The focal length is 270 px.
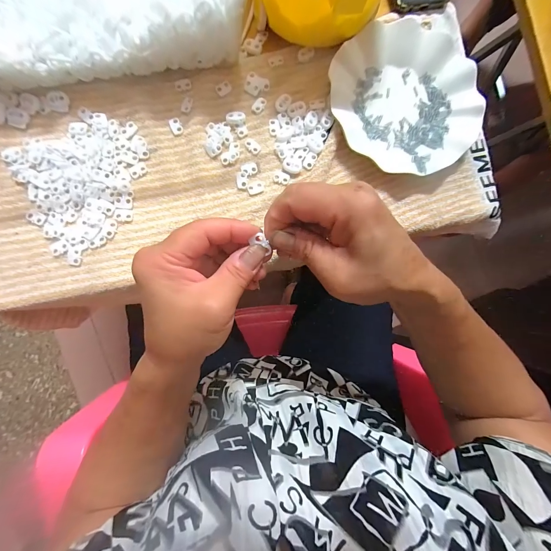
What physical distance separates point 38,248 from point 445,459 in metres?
0.442

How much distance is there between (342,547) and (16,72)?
1.531ft

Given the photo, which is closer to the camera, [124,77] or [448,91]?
[124,77]

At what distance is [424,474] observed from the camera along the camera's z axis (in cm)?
18.2

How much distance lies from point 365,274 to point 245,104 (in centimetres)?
27.1

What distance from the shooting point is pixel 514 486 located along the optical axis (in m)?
0.185

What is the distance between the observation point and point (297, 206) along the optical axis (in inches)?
6.38

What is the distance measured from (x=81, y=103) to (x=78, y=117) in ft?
0.052

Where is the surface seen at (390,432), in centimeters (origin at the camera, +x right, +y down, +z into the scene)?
(9.0, 12.4, 21.1)

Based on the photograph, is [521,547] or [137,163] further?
[137,163]

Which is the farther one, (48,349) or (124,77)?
(48,349)

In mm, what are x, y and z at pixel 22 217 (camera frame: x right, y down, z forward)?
(-268, -61, 283)

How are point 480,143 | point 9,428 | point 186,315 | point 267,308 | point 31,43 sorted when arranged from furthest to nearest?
1. point 9,428
2. point 267,308
3. point 480,143
4. point 31,43
5. point 186,315

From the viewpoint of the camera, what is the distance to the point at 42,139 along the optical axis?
28.9cm

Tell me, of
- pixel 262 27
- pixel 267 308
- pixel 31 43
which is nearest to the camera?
pixel 31 43

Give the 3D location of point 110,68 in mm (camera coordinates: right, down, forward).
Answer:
(-170, -213, 276)

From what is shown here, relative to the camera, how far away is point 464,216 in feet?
1.106

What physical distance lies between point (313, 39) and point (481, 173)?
0.860 ft

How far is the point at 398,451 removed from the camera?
0.194 m

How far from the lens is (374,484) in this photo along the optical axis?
0.556 feet

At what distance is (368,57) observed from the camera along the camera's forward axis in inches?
12.78

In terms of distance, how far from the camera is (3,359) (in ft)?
2.380

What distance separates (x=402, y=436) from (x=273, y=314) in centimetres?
33.3
